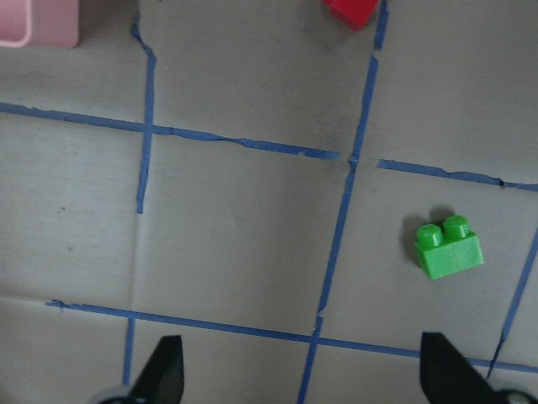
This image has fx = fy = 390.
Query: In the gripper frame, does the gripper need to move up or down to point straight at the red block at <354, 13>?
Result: It's up.
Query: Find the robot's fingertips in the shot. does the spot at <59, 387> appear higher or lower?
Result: The spot at <59, 387> is lower in the shot.
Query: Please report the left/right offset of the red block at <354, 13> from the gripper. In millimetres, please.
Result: 66 millimetres right, roughly.
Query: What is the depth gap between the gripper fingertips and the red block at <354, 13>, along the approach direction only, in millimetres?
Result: Approx. 240 millimetres.
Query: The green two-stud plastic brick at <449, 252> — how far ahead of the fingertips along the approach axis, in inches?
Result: Roughly 10.9 inches.
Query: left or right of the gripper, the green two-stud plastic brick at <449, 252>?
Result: Looks like right.
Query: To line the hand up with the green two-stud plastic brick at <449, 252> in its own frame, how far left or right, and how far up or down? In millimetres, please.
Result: It's 186 millimetres right and 26 millimetres down.
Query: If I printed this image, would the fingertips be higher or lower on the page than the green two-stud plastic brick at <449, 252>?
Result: In the image, the fingertips appear lower than the green two-stud plastic brick at <449, 252>.
